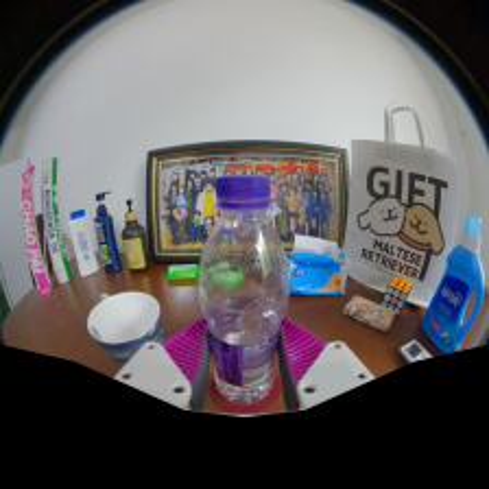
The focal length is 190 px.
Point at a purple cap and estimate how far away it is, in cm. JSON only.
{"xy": [243, 193], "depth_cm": 8.9}
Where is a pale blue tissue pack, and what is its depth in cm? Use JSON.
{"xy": [317, 269], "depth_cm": 38.4}
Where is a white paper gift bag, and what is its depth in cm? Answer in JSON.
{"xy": [407, 219], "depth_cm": 28.6}
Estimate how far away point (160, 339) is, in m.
0.17
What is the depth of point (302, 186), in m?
0.51
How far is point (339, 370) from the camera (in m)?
0.07
